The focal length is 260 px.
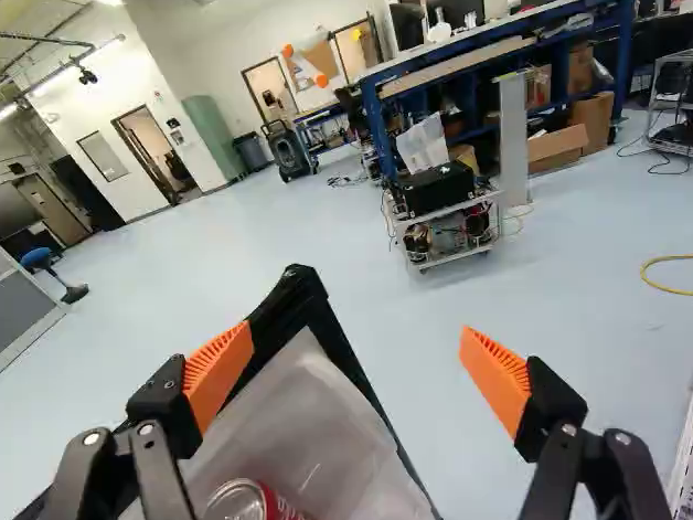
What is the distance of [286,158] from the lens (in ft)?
14.805

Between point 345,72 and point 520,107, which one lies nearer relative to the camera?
point 520,107

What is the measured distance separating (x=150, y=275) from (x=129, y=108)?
15.657 ft

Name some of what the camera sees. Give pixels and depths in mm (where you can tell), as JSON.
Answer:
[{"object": "wheeled cart", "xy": [454, 232], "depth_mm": 1343}, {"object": "red can", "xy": [241, 505]}]

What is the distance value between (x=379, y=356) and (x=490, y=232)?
841 millimetres

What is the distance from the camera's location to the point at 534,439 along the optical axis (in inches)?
3.98

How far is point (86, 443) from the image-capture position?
95mm

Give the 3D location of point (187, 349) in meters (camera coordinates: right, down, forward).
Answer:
(-0.983, 0.560, 1.646)

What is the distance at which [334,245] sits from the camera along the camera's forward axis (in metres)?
2.132

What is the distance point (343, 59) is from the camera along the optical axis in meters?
6.168

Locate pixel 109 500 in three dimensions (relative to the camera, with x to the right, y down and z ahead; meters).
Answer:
(-0.087, 0.088, 0.092)

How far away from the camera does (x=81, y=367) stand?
6.311ft

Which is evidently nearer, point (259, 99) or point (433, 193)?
point (433, 193)

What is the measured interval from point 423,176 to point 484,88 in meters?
1.262

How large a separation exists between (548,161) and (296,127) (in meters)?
3.663

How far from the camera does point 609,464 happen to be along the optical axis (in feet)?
0.278

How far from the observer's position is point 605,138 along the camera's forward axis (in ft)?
6.196

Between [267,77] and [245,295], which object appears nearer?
[245,295]
